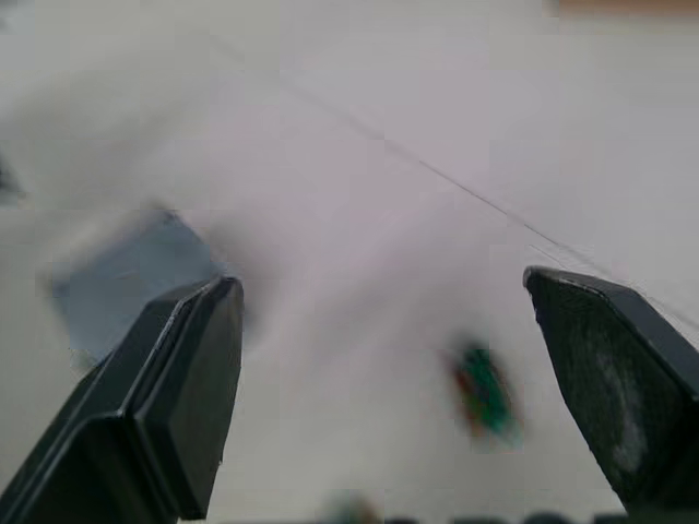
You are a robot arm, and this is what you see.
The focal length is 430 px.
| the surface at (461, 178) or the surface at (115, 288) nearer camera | the surface at (115, 288) |
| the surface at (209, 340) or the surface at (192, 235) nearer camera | the surface at (209, 340) |
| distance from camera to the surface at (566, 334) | 8.4 cm |
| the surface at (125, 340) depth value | 6.4 cm |
